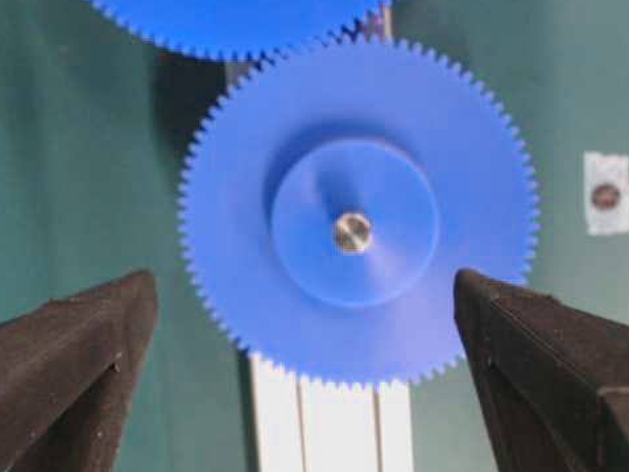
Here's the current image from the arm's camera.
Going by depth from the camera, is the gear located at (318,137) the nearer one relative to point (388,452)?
yes
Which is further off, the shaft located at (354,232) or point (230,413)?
point (230,413)
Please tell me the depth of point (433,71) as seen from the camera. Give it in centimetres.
27.3 centimetres
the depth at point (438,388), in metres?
0.345 metres
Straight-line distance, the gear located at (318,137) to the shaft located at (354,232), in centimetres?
4.0 centimetres
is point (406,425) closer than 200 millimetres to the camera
no
